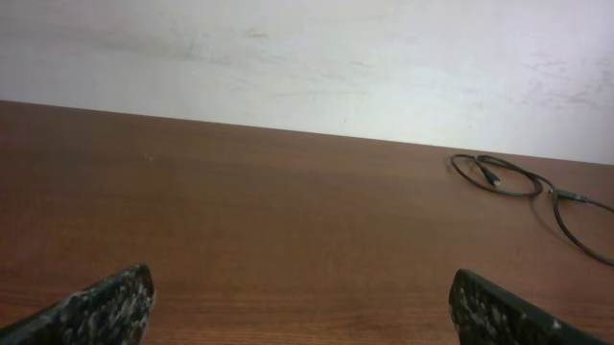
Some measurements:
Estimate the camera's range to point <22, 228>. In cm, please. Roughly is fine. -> about 31 centimetres
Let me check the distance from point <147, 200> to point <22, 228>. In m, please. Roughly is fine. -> about 0.12 metres
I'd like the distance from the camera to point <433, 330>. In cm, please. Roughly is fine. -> about 28 centimetres
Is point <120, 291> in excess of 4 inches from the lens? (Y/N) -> N
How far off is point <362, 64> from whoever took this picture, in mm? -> about 569 millimetres
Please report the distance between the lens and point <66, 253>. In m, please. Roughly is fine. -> about 0.30 metres
